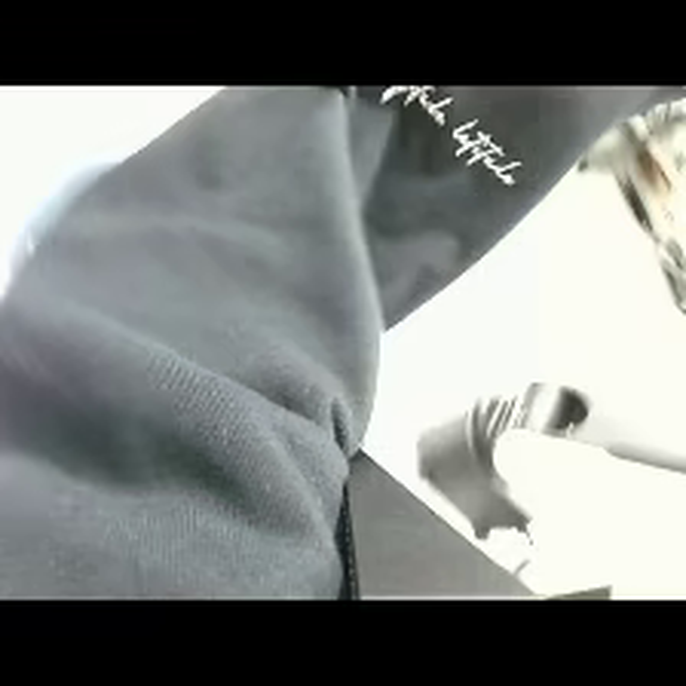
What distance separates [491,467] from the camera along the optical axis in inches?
27.77

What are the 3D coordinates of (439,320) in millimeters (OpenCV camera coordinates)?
(149, -43, 919)

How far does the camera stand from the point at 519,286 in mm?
1071

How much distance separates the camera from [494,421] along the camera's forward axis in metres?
0.702

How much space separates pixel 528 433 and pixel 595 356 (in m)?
0.495

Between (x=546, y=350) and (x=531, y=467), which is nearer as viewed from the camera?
(x=531, y=467)

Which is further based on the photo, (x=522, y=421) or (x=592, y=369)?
(x=592, y=369)

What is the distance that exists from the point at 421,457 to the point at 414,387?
0.106 metres

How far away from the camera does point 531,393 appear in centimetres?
72.4

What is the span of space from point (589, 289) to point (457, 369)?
43.8cm

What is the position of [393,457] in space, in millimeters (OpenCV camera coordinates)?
(77, 107, 764)

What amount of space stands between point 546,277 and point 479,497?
1.694ft

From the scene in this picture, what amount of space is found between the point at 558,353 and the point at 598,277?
0.842ft

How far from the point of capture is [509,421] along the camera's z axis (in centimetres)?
69.7

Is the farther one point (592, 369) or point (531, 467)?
point (592, 369)

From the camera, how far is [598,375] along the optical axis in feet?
3.658

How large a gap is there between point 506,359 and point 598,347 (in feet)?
0.847

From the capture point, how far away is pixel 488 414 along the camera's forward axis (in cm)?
71.3

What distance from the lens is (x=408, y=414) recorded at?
2.651ft

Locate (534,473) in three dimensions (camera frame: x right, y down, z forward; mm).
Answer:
(210, 116, 720)

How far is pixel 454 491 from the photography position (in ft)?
2.439
